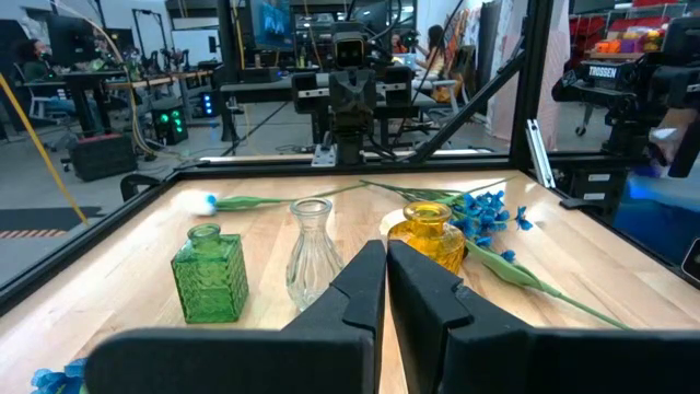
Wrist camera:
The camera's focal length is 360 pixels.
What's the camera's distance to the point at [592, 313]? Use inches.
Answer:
13.0 in.
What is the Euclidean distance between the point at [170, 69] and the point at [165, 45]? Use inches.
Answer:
13.0 in.
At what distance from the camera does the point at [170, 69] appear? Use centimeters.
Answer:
477.0 cm.
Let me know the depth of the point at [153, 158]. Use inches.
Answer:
153.7 in.
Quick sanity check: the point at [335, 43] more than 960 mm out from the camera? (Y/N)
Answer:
N.
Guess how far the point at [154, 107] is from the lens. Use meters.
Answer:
4.462 m.
